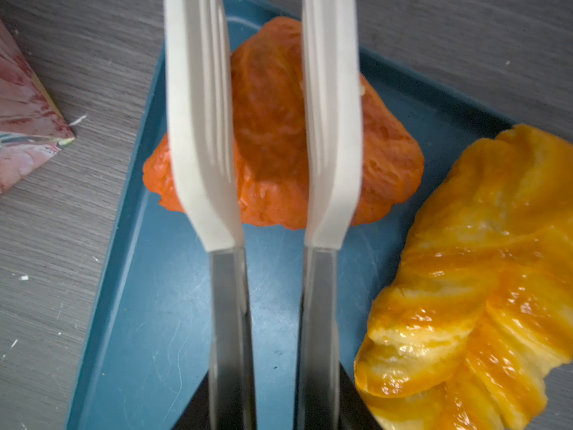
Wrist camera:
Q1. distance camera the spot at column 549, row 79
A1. The spot at column 549, row 79 lies at roughly 0.14 metres from the camera.

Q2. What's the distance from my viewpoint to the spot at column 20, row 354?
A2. The depth of the spot at column 20, row 354 is 0.18 metres.

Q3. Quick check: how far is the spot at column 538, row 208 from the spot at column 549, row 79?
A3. Straight-line distance, the spot at column 538, row 208 to the spot at column 549, row 79: 0.08 metres.

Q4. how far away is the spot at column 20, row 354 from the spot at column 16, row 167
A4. In the real scene, the spot at column 16, row 167 and the spot at column 20, row 354 are separated by 0.15 metres, point to point.

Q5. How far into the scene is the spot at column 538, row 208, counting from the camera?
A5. From the viewpoint of this photo, the spot at column 538, row 208 is 0.11 metres away.

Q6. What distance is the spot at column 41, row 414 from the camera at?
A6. The distance from the camera to the spot at column 41, row 414 is 0.19 metres.

